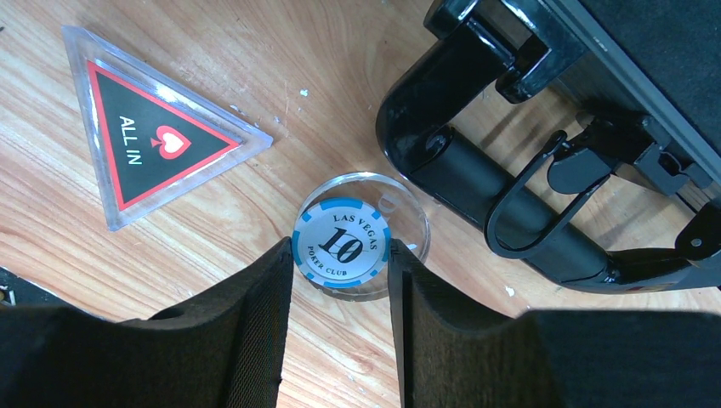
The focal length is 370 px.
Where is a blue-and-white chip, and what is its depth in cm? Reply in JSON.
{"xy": [342, 246], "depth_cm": 13.9}
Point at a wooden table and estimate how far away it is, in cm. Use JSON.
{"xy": [254, 67], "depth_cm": 13.0}
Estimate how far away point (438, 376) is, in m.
0.065
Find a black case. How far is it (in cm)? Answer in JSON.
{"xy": [655, 50], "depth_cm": 8.7}
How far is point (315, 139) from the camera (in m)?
0.141
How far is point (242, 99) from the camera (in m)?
0.133
